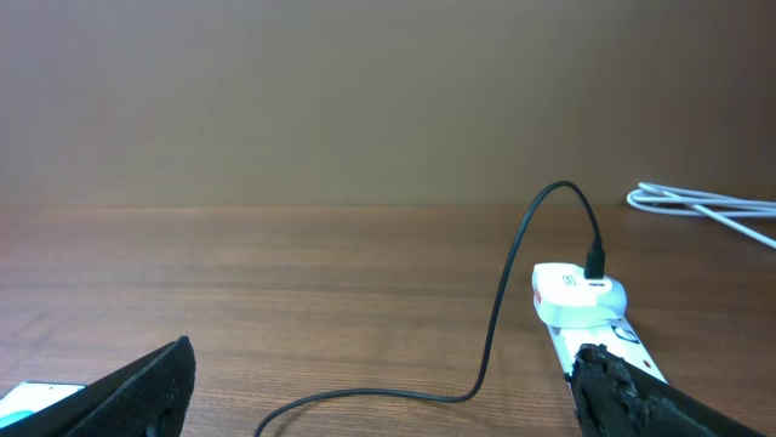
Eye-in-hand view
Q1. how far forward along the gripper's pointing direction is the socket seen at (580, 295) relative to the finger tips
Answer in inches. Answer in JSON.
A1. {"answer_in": 7.8}

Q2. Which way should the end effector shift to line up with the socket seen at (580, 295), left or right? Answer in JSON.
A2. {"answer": "right"}

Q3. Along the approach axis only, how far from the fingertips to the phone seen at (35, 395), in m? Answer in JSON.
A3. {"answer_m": 0.153}

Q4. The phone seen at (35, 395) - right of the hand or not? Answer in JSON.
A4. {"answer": false}

